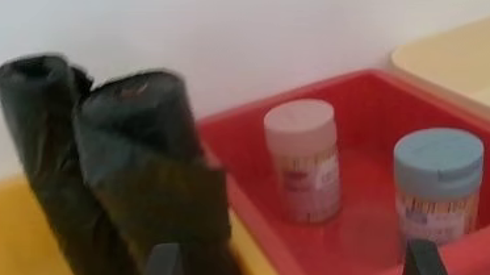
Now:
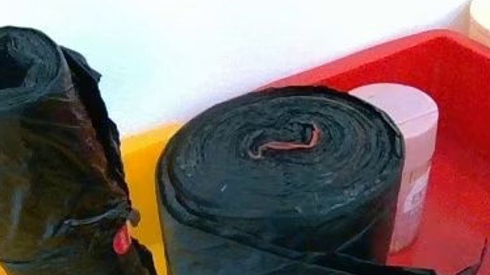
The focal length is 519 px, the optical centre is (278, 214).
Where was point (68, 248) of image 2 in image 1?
[70, 180]
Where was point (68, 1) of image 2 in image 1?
[89, 47]
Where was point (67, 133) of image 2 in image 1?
[66, 104]
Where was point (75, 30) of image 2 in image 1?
[93, 65]
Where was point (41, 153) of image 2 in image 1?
[53, 114]
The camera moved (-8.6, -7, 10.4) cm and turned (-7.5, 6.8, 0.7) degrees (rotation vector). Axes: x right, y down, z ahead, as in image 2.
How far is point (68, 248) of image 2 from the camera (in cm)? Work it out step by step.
Match in image 1: (70, 180)
Lens distortion: small
Corrected for the turn = (70, 180) rotated by (7.5, -6.8, -0.7) degrees = (-11, 110)
Disparity in y = 110 - 248 = -138 px
Pixels from centre = 110 - 214 = -104 px
Depth = (focal length * move down - pixels from centre * move ahead) / disparity = (519 * (-7) - (-104) * 10.4) / (-138) = (-3633 - (-1081.6)) / (-138) = -2551.4 / (-138) = 18.5 cm
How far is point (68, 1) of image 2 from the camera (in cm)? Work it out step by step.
Match in image 1: (89, 47)
Lens distortion: small
Corrected for the turn = (89, 47) rotated by (7.5, -6.8, -0.7) degrees = (0, -41)
Disparity in x = 0 - 68 = -68 px
Pixels from centre = 0 - 278 = -278 px
Depth = (focal length * move right - pixels from centre * move ahead) / disparity = (519 * (-8.6) - (-278) * 10.4) / (-68) = (-4463.4 - (-2891.2)) / (-68) = -1572.2 / (-68) = 23.1 cm
